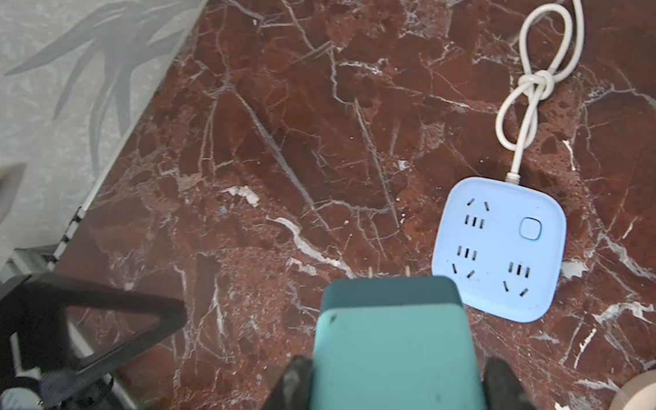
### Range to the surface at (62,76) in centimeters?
56.8 centimetres.

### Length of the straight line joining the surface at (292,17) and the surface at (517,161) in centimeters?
32.7 centimetres.

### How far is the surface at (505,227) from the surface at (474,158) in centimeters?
7.6 centimetres.

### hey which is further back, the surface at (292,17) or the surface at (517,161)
The surface at (292,17).

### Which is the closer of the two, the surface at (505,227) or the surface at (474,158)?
The surface at (505,227).

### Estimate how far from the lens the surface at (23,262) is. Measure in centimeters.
63.5 centimetres.

